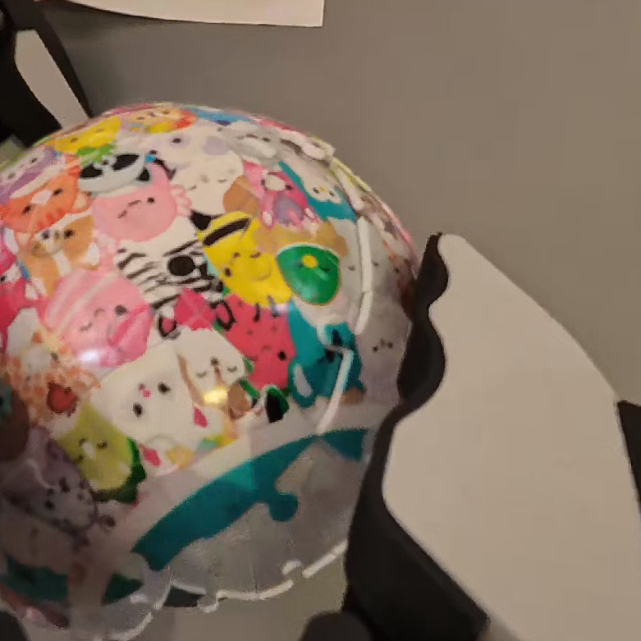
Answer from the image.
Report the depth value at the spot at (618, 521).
80 millimetres
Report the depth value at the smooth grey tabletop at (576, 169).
272 millimetres
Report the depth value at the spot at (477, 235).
264 millimetres
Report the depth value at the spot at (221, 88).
254 millimetres
